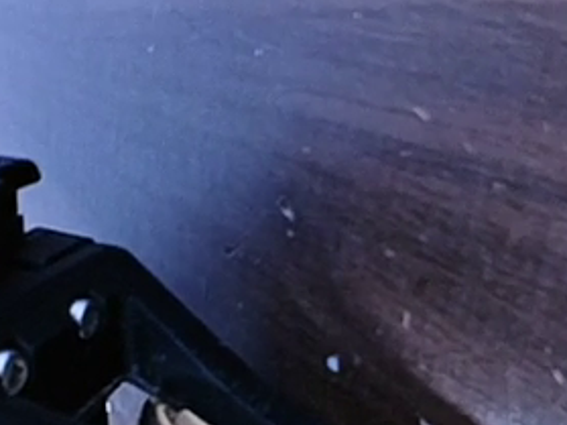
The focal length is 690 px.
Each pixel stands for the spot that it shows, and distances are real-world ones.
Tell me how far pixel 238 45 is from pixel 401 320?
0.062m

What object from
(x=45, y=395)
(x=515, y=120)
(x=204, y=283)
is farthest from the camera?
(x=204, y=283)

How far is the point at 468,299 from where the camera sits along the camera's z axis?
90mm

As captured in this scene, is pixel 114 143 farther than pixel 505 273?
Yes

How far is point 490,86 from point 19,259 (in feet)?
0.300

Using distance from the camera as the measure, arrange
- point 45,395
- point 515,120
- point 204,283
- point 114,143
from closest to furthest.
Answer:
point 515,120, point 45,395, point 204,283, point 114,143

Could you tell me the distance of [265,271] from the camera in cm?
12.9

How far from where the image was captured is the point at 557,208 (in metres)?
0.078

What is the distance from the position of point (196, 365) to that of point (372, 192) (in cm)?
4.2

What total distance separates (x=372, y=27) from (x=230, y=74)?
0.132ft

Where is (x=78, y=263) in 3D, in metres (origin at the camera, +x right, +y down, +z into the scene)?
(-0.038, 0.009, 0.124)

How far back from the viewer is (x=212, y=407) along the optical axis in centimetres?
11.2

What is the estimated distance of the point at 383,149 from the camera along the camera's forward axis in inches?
3.99

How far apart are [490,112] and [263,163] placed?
0.052 m

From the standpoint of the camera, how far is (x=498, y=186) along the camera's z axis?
85mm

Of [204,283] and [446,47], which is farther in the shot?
[204,283]

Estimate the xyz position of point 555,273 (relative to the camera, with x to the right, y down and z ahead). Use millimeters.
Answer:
(33, 7, 79)

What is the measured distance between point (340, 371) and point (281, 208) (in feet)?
0.101

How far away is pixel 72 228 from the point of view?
0.725 feet

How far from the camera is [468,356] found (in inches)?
3.57

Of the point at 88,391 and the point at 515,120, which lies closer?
the point at 515,120

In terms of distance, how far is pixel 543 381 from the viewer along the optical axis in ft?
0.265

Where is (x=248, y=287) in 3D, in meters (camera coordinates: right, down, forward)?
(-0.007, 0.015, 0.135)
